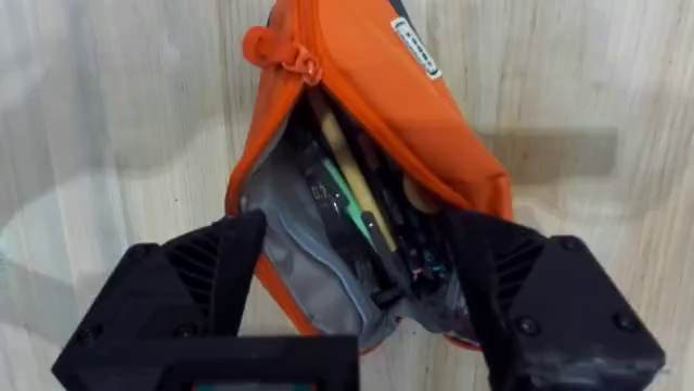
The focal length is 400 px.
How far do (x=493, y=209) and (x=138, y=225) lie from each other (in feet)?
0.859

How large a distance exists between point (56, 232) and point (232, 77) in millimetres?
202

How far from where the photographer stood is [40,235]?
32.6cm

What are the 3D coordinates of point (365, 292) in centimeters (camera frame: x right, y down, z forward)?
(0.8, 6.3, 24.2)

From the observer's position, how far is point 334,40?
20.1cm

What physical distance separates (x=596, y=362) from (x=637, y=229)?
0.198 metres

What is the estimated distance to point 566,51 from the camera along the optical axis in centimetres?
23.4

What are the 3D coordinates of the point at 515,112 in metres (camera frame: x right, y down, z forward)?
(0.102, -0.048, 0.247)

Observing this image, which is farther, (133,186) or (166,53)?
(133,186)

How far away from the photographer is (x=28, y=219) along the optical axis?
1.065ft

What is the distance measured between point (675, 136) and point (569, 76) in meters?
0.072

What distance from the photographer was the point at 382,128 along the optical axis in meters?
0.207

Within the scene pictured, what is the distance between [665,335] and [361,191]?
0.228 m

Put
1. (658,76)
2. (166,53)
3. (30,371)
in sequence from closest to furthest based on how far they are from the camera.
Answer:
(658,76) → (166,53) → (30,371)

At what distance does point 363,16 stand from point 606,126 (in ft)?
0.528

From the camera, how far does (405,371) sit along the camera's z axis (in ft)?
0.990

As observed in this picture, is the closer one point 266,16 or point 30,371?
point 266,16

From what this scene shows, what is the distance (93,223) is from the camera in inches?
12.42

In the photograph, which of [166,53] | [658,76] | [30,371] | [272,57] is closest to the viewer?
[272,57]

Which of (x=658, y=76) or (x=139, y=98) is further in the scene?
(x=139, y=98)

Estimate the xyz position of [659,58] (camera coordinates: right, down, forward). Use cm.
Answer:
(17.7, -7.6, 22.8)

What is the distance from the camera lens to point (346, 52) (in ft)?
0.665

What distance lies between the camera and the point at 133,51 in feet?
0.908
